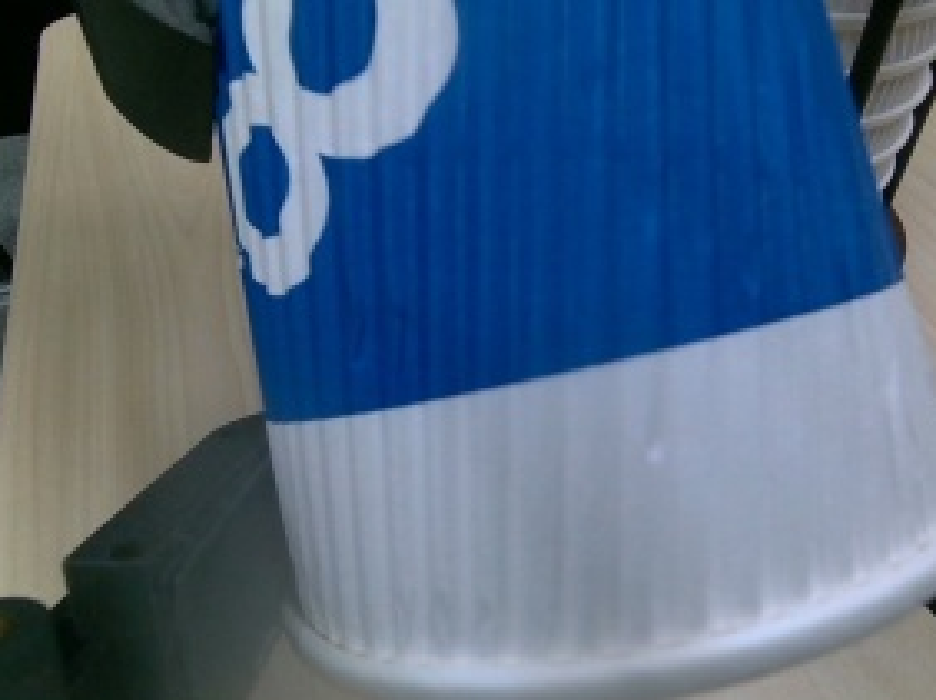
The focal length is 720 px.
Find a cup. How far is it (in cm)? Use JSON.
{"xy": [565, 333], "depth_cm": 5.3}
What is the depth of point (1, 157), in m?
1.260
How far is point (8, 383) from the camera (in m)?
0.254
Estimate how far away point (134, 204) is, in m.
0.311
